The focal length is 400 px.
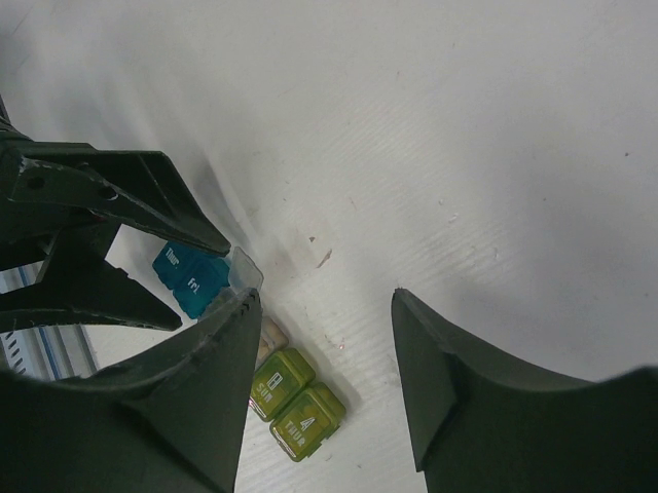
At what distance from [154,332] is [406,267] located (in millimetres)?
212

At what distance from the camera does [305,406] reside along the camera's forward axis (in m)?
0.24

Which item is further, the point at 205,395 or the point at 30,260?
the point at 30,260

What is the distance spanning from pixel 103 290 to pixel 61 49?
0.908 ft

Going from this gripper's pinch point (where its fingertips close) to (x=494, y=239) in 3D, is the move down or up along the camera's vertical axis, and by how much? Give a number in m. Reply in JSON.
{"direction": "up", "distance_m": 0.023}

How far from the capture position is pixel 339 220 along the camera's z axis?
26.1 centimetres

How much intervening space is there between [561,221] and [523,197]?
23 mm

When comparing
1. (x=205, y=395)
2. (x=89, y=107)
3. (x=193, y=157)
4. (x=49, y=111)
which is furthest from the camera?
(x=49, y=111)

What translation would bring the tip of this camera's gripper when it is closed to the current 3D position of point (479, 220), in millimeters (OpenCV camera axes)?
(86, -34, 76)

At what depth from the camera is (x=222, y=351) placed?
0.310 feet

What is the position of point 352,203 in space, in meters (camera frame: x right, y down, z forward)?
(0.014, -0.029, 0.258)

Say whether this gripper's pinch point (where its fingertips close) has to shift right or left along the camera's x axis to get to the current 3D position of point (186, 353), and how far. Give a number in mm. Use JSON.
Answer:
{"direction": "left", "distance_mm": 29}

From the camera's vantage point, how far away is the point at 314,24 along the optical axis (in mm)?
275

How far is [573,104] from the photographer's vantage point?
0.686ft

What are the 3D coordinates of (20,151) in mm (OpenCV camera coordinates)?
(-140, -44, 179)

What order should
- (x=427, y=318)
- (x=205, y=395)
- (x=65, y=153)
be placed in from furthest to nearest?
(x=65, y=153) → (x=427, y=318) → (x=205, y=395)

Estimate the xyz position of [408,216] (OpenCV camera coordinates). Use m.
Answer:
(0.047, -0.020, 0.242)

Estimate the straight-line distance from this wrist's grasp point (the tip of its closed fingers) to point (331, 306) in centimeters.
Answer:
11.3

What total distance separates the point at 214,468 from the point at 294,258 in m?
0.19

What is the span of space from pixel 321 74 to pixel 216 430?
0.24 meters

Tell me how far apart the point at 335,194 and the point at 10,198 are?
0.17 m

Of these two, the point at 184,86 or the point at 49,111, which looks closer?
the point at 184,86

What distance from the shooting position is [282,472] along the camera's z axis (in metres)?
0.27

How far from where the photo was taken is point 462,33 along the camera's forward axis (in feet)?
0.77

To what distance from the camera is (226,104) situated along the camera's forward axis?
0.30 m

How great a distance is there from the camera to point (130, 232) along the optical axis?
1.108ft

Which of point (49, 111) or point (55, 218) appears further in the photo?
point (49, 111)
